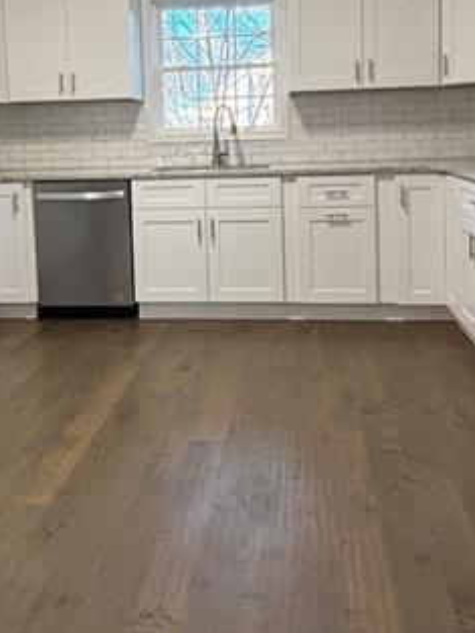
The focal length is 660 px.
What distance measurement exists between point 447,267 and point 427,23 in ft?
4.82

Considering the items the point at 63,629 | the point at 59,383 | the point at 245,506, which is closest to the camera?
the point at 63,629

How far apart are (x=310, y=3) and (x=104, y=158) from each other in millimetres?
1755

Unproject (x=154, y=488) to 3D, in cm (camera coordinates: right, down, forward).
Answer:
(-28, 54, 238)

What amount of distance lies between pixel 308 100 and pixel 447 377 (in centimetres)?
203

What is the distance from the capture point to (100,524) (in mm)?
2188

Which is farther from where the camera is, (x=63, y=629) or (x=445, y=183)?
(x=445, y=183)

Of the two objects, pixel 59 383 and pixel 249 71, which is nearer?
pixel 59 383

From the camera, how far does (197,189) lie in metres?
3.98

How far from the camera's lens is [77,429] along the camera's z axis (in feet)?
9.23

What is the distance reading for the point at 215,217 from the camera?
402cm

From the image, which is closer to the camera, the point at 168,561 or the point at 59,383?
the point at 168,561

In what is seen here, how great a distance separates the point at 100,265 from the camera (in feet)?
13.8

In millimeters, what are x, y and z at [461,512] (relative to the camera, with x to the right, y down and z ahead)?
(680, 559, 2212)

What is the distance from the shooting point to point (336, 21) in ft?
12.5

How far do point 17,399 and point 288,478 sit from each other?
1.37 m

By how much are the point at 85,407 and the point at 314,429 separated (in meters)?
0.99

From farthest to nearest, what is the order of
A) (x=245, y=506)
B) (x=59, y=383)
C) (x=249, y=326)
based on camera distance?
(x=249, y=326)
(x=59, y=383)
(x=245, y=506)

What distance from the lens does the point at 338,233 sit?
13.0ft

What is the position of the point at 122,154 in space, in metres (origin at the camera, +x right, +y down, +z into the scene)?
(-0.80, -1.15, 4.47)

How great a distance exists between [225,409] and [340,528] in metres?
0.93

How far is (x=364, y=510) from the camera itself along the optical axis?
2235 mm

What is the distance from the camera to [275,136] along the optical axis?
4.35 metres
